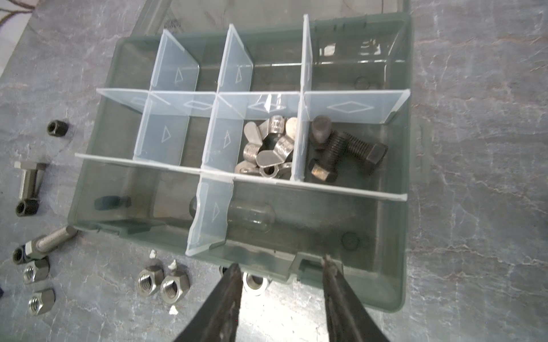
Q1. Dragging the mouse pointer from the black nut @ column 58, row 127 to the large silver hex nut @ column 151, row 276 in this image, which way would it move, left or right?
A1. right

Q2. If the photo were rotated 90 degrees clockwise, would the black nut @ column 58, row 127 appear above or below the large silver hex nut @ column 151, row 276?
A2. above

